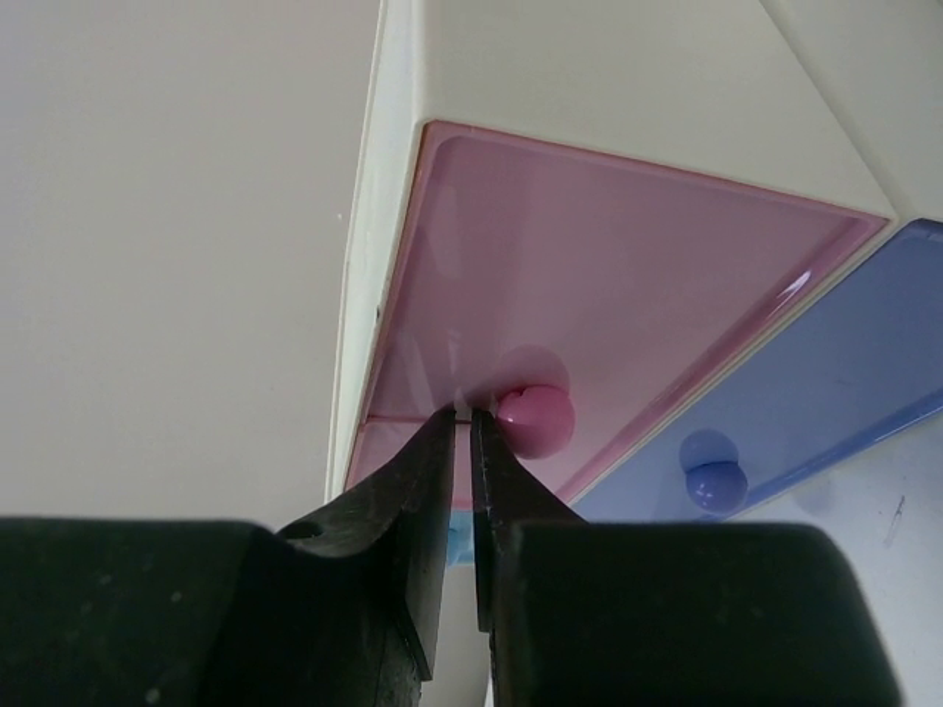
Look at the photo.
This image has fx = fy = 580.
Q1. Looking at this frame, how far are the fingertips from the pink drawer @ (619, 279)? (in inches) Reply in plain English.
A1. Distance from the claw tips to the pink drawer @ (619, 279) is estimated at 2.5 inches.

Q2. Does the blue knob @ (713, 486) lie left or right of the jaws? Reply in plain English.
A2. In this image, the blue knob @ (713, 486) sits on the gripper's right.

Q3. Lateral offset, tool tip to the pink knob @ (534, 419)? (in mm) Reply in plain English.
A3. Laterally, the pink knob @ (534, 419) lies away from the gripper tips by 17 millimetres right.

